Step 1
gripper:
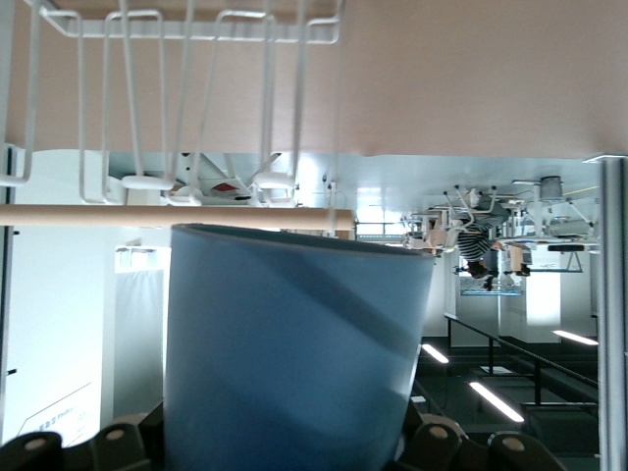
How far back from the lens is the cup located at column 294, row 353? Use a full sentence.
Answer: The depth of the cup located at column 294, row 353 is 82 mm.
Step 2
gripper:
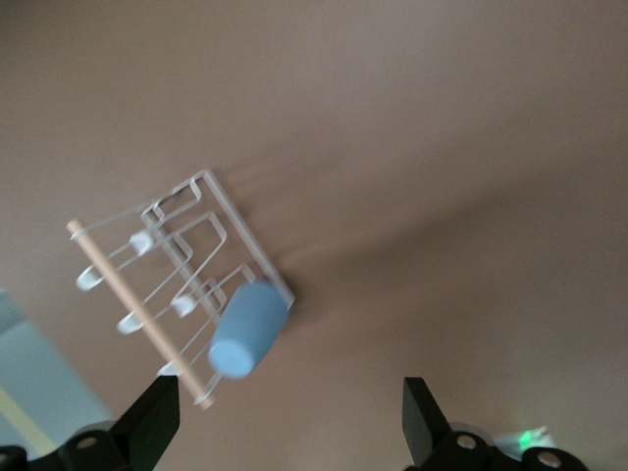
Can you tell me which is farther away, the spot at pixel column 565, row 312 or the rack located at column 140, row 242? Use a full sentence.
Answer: Of the spot at pixel column 565, row 312 and the rack located at column 140, row 242, the one sitting further away is the spot at pixel column 565, row 312.
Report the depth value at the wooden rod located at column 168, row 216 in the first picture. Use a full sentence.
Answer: The image puts the wooden rod located at column 168, row 216 in the first picture at a depth of 238 mm.
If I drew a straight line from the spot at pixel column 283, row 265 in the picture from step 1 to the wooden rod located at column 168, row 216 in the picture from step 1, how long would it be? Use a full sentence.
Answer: The real-world distance between the spot at pixel column 283, row 265 in the picture from step 1 and the wooden rod located at column 168, row 216 in the picture from step 1 is approximately 182 mm.
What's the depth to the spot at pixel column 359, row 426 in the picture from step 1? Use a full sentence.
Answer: The image puts the spot at pixel column 359, row 426 in the picture from step 1 at a depth of 90 mm.
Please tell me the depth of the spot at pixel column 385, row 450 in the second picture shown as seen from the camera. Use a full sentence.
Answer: From the look of it, the spot at pixel column 385, row 450 in the second picture shown is 633 mm from the camera.
